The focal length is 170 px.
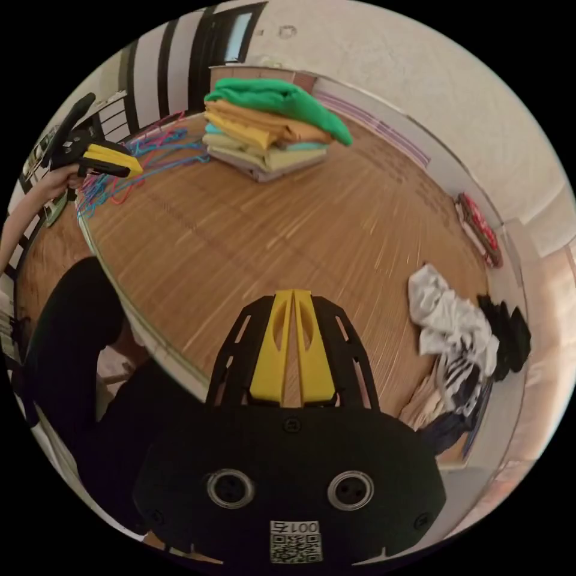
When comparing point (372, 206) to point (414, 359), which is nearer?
point (414, 359)

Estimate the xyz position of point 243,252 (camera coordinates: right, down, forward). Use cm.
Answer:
(-8.2, -6.7, 28.4)

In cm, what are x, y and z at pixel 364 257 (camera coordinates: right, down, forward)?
(17.0, -7.7, 36.0)

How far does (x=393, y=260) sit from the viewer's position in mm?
389

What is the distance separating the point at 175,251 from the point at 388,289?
44.1cm

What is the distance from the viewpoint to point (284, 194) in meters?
0.366

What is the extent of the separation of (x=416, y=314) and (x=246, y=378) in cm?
40.4

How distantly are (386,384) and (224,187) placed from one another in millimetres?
544

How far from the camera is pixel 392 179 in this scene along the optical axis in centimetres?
60.6

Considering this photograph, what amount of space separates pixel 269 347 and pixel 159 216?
36.4 centimetres

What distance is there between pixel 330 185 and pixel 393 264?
285 millimetres

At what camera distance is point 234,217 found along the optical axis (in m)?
0.306

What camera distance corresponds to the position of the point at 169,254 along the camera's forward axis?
0.245 m

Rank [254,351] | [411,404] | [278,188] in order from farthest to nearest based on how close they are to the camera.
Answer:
1. [278,188]
2. [411,404]
3. [254,351]

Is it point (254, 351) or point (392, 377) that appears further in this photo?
point (392, 377)

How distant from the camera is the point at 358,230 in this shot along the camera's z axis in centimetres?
38.8

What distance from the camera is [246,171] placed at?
14.03 inches

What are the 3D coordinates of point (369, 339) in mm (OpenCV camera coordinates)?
(150, 90, 291)

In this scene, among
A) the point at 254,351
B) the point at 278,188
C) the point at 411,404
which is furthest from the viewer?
the point at 278,188

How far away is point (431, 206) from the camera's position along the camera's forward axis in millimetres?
675

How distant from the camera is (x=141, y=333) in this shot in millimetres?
187

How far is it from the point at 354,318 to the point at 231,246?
0.260 meters
